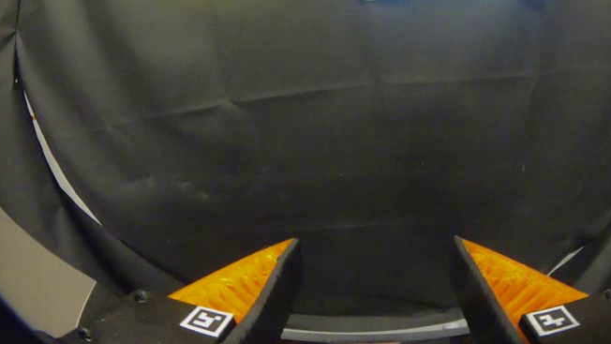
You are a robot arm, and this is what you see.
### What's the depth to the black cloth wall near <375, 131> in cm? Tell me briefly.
Maybe 58.7 centimetres.

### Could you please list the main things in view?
Two gripper fingers, dark sheet

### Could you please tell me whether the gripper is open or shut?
The gripper is open, with a gap between its fingers.

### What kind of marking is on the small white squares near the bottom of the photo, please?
Black and white marker patterns

